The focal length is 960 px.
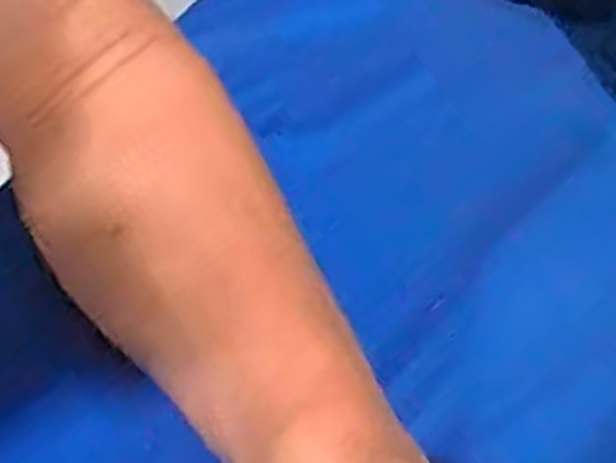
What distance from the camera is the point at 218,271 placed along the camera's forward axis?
0.315 m

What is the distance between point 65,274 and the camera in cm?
37.3

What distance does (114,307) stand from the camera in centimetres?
34.7

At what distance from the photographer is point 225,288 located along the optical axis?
312mm

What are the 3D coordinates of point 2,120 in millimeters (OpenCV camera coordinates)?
(-120, -45, 391)

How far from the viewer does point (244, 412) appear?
289 millimetres

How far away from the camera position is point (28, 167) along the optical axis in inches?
15.10

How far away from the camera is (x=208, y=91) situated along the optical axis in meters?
0.376

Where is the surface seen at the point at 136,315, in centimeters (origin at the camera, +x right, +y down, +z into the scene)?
(-5.7, 2.8, 33.2)

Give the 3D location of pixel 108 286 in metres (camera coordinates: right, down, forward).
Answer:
(-0.070, 0.019, 0.347)

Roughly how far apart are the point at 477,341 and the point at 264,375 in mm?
336

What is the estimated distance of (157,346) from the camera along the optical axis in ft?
1.063

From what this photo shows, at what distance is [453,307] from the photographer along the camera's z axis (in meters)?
0.622
